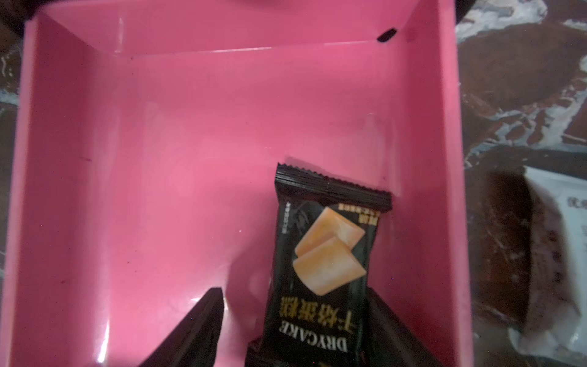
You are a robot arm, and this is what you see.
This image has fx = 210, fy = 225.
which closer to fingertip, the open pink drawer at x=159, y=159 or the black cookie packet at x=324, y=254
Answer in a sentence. Relative to the fingertips, the closer of the open pink drawer at x=159, y=159 and the black cookie packet at x=324, y=254 is the black cookie packet.
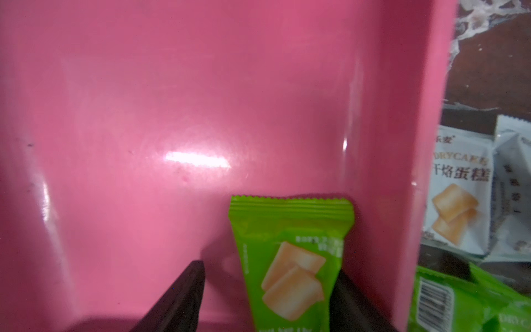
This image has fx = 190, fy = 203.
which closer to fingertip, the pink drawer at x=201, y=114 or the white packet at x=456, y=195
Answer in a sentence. Relative to the fingertips, the closer of the pink drawer at x=201, y=114 and the white packet at x=456, y=195 is the pink drawer.
